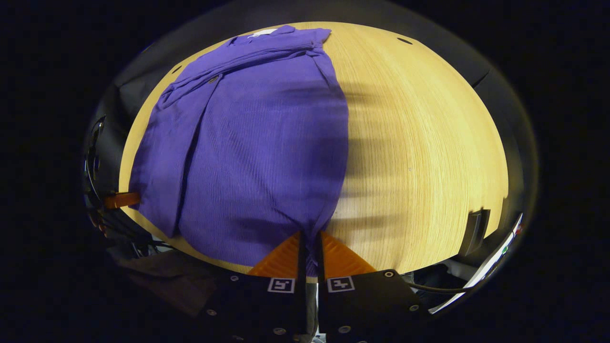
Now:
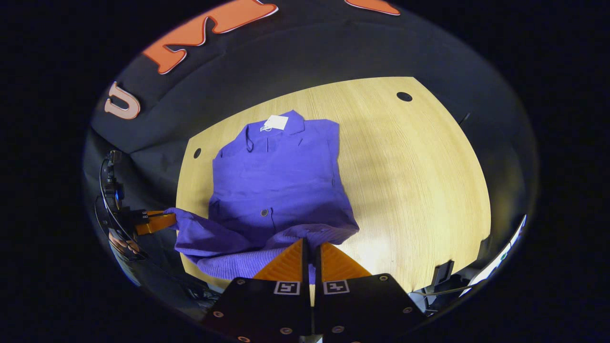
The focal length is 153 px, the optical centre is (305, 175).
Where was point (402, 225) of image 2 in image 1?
[417, 114]
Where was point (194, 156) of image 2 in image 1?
[172, 72]
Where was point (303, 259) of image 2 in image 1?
on the gripper
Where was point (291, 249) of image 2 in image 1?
on the gripper
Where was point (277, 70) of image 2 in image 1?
out of view
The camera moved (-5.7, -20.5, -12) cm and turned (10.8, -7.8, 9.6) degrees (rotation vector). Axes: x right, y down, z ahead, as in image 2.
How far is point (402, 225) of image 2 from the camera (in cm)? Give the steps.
Match in image 1: (417, 114)
Lens distortion: too large to triangulate
Depth ≈ 25.8 cm
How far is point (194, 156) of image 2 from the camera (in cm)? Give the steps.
Match in image 1: (172, 72)
Lens distortion: too large to triangulate
Depth ≈ 52.8 cm
